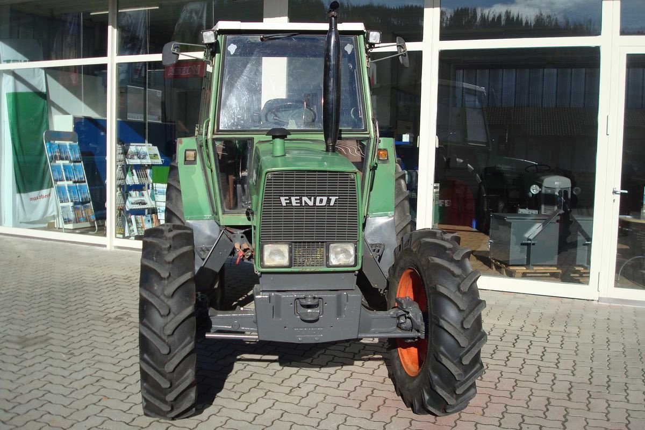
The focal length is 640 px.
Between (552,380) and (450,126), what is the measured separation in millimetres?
3629

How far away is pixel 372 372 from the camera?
15.9 ft

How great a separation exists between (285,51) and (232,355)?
2.42 metres

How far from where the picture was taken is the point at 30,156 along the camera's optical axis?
34.8ft

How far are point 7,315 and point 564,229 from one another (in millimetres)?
5867

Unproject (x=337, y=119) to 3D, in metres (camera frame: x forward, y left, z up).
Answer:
(4.02, -0.09, 0.60)

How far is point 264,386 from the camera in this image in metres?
4.50

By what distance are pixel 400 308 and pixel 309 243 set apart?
27.6 inches

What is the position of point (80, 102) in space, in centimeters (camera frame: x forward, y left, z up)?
(1016, 385, 178)

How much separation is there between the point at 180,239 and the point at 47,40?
7.99 metres

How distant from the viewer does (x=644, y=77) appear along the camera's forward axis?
21.8ft

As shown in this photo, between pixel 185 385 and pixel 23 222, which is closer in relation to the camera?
pixel 185 385

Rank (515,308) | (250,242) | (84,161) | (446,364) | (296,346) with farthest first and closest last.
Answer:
(84,161)
(515,308)
(296,346)
(250,242)
(446,364)

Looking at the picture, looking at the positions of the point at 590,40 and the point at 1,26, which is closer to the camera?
the point at 590,40

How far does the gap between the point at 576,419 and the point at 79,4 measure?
363 inches

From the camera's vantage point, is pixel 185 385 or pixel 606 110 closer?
pixel 185 385

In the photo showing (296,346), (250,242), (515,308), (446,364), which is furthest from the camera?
(515,308)

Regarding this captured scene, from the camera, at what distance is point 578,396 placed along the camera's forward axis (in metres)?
4.43

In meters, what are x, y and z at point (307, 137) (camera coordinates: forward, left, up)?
(4.66, 0.11, 0.56)

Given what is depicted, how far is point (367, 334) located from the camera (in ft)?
12.8

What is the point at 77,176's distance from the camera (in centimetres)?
1012

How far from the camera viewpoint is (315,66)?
15.7 ft

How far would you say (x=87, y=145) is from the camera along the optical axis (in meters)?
10.1
